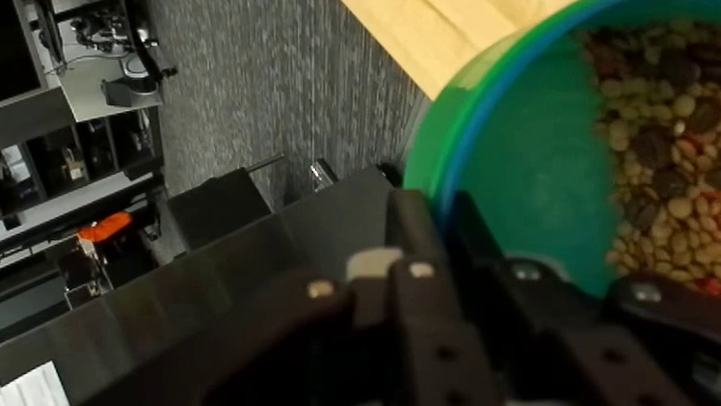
what is distance of the green bowl at (537,142) to the camera
=> 0.21 m
how far the green bowl at (537,142) from pixel (170,68)
=> 4.16 m
what is distance of pixel (170,68) to the camera
=> 4.12 m
